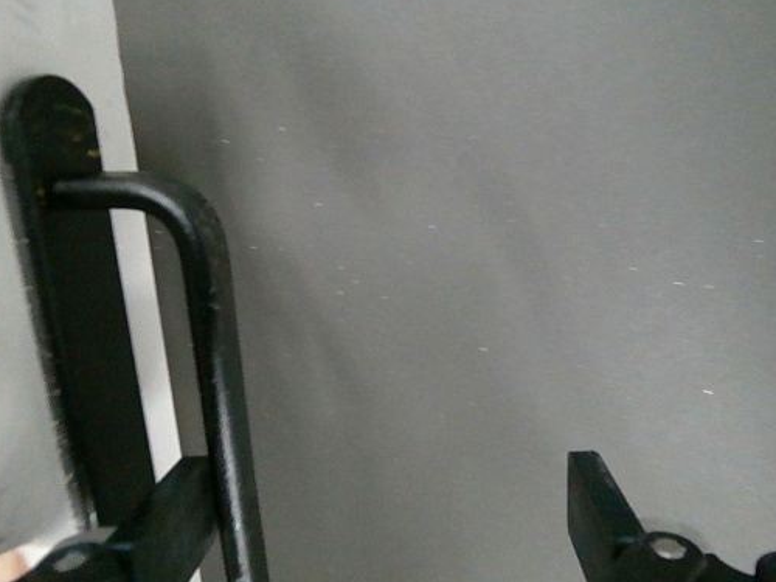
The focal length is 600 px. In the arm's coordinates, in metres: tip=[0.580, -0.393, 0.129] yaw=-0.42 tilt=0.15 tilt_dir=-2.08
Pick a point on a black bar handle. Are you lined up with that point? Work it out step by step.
Black bar handle: at (218, 382)
Spot straight below the gripper: (416, 323)
Gap right in the image: about -0.038 m
Gap up in the image: about 0.041 m, after correcting for the viewing angle (in raw pixels, the point is below the landing spot)
Image right, in the arm's axes = (cos(yaw), sin(yaw)) = (cos(-0.42), sin(-0.42)) = (0.913, -0.408)
Image up, in the arm's axes = (-sin(yaw), cos(yaw)) = (0.408, 0.913)
Move = gap right * image right + gap up * image up = -0.038 * (0.913, -0.408) + 0.041 * (0.408, 0.913) = (-0.018, 0.053) m
New position = tip + move = (0.580, -0.393) + (-0.018, 0.053) = (0.562, -0.340) m
Distance to move = sqrt((-0.018)^2 + 0.053^2) = 0.056 m
Lined up (within 0.02 m)? 0.056 >= 0.02, so no
